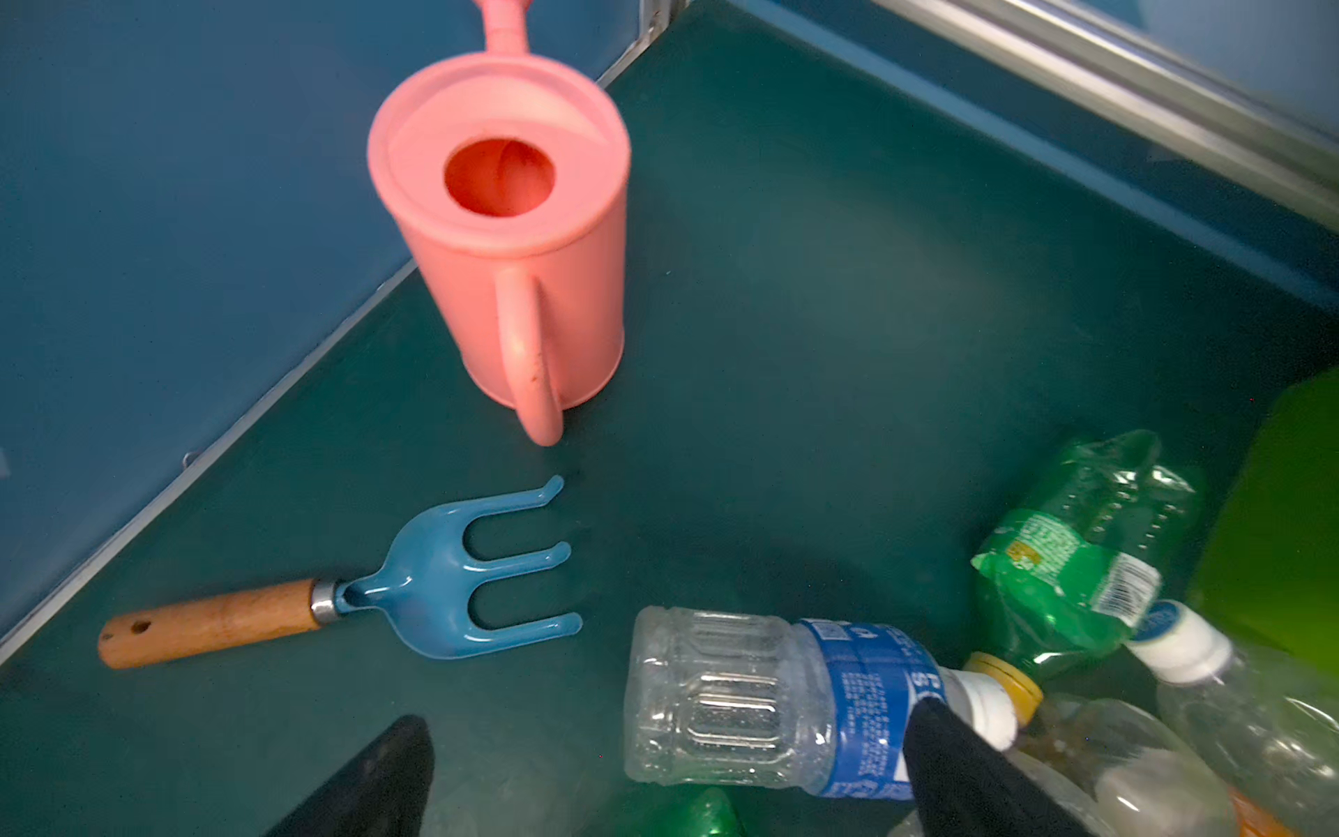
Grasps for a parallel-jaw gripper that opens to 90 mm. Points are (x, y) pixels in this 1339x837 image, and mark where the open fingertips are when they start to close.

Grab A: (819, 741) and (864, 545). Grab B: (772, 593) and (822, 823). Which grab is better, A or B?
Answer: B

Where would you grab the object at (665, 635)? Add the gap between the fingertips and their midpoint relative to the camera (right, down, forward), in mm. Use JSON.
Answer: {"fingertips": [[769, 816], [771, 590]], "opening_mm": 81, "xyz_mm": [48, 92, 199]}

